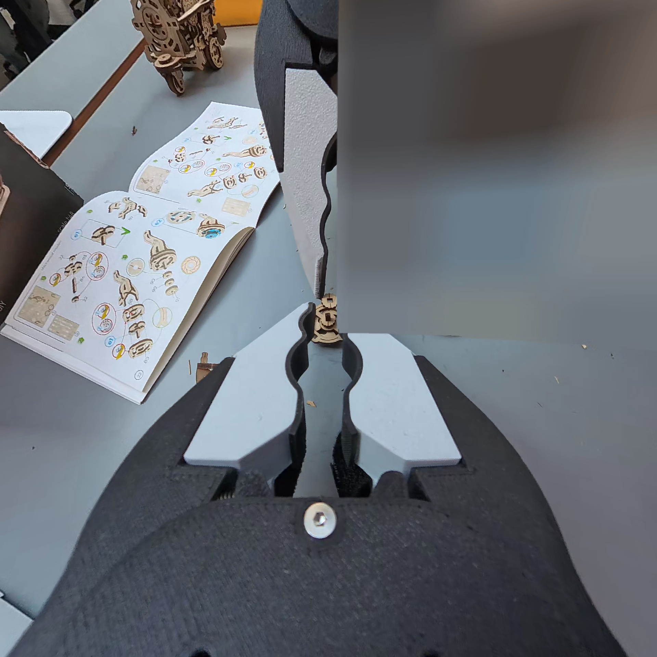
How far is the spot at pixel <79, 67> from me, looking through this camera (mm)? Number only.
383

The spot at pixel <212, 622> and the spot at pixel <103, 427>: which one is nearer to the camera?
spot at pixel <212, 622>

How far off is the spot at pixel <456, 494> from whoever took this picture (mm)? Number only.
57

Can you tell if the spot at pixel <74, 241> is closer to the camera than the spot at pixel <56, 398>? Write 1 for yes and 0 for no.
0

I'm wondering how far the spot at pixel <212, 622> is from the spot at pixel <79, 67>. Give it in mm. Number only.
625

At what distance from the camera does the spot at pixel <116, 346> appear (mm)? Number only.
190

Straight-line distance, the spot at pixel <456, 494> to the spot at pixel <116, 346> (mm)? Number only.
219

